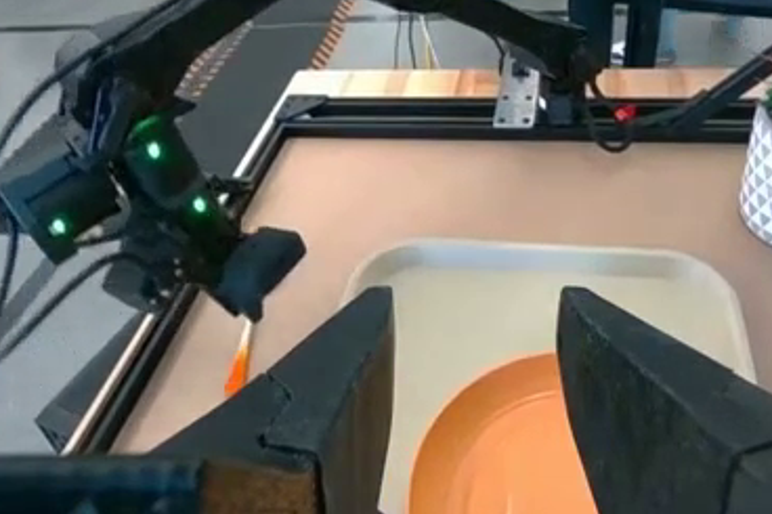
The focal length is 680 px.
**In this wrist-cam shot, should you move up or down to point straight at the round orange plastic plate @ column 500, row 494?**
down

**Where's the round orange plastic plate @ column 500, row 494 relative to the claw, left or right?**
right

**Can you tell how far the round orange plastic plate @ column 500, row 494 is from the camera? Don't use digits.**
four hundred eighty-seven millimetres

